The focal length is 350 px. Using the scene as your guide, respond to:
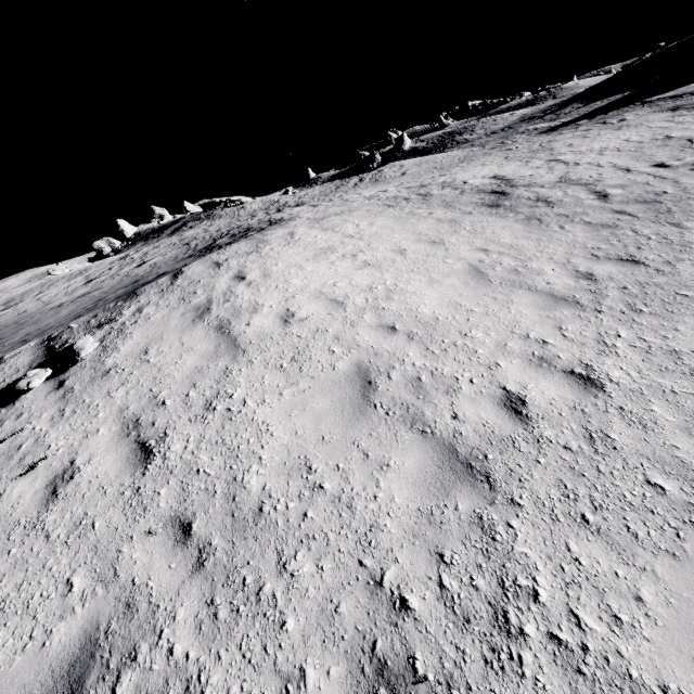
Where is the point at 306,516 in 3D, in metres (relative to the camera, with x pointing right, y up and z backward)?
(-0.43, -1.78, -3.63)

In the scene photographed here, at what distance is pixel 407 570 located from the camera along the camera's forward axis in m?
3.12

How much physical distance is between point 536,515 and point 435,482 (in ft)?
3.19

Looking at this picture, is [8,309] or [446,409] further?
[8,309]

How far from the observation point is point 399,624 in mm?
2834

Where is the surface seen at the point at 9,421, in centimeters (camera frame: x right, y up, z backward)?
(-538, -118, -553)

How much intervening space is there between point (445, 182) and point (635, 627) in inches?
771

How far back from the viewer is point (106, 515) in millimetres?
3992

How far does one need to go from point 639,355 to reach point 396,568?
4.42 m

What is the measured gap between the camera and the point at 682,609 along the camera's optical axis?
8.70ft

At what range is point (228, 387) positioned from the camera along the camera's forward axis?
5.38m

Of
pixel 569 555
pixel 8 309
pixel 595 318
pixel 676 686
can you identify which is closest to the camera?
pixel 676 686

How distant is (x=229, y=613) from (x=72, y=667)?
1344mm

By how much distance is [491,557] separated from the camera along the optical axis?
3111 mm

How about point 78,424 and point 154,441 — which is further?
point 78,424

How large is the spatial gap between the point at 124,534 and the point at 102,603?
644 mm

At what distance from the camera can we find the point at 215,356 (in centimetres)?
607

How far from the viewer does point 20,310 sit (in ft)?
58.3

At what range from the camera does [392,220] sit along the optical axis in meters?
12.1

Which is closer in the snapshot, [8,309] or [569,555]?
[569,555]

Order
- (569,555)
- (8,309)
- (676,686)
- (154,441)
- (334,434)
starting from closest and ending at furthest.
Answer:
1. (676,686)
2. (569,555)
3. (334,434)
4. (154,441)
5. (8,309)

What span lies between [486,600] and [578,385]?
9.64 ft

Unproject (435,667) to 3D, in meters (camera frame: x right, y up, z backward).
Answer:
(0.66, -2.41, -2.61)
